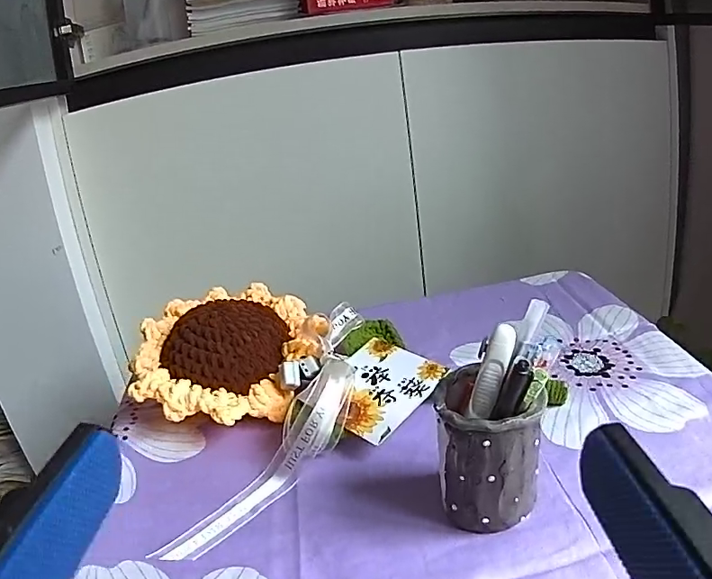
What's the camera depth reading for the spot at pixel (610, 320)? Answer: It's 0.580m away.
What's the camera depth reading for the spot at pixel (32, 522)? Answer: It's 0.077m away.
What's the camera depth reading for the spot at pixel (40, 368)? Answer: It's 0.797m away.
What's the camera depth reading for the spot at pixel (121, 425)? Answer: It's 0.512m away.
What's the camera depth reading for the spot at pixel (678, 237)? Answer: It's 1.000m away.
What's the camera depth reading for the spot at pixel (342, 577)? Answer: It's 0.329m away.
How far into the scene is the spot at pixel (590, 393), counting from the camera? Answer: Around 0.472m.
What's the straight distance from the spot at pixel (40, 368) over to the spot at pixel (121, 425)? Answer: I'd say 0.401m.
